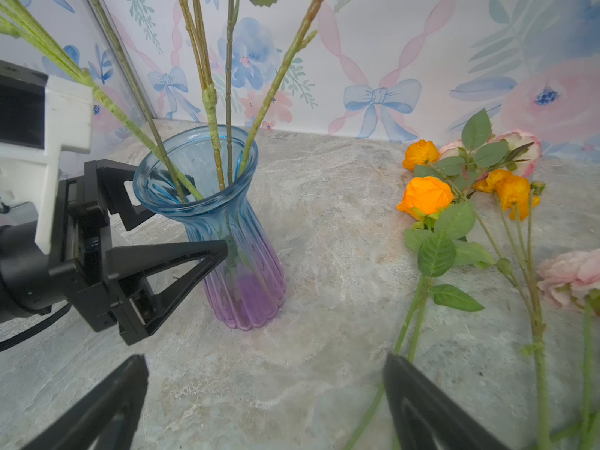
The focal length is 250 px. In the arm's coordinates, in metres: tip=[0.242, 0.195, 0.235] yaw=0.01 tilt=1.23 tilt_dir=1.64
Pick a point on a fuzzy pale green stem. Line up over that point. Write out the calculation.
Fuzzy pale green stem: at (423, 285)
Where the gripper would land: (298, 439)
Gap right in the picture ≈ 0.174 m
Gap up in the picture ≈ 0.141 m
Picture right, in the arm's axes = (cos(yaw), sin(yaw)) = (cos(0.01), sin(0.01)) = (1.000, 0.010)
Picture up, in the arm's axes = (-sin(yaw), cos(yaw)) = (-0.010, 1.000)
Move = gap right × picture right + gap up × picture up = 0.174 × (1.000, 0.010) + 0.141 × (-0.010, 1.000) = (0.173, 0.143) m
Goal = tip + move = (0.242, 0.195) + (0.173, 0.143) = (0.415, 0.338) m
Distance to move = √(0.173² + 0.143²) = 0.224 m
Lined up already (within 0.02 m)? 0.224 ≥ 0.02, so no
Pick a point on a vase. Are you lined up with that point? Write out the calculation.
Vase: at (245, 286)
Where the gripper would land: (298, 439)
Gap right in the picture ≈ -0.040 m
Gap up in the picture ≈ 0.112 m
Picture right, in the arm's axes = (cos(yaw), sin(yaw)) = (cos(0.01), sin(0.01)) = (1.000, 0.010)
Picture up, in the arm's axes = (-sin(yaw), cos(yaw)) = (-0.010, 1.000)
Move = gap right × picture right + gap up × picture up = -0.040 × (1.000, 0.010) + 0.112 × (-0.010, 1.000) = (-0.041, 0.112) m
Goal = tip + move = (0.242, 0.195) + (-0.041, 0.112) = (0.201, 0.307) m
Distance to move = √((-0.041)² + 0.112²) = 0.119 m
Lined up (within 0.02 m)? 0.119 ≥ 0.02, so no
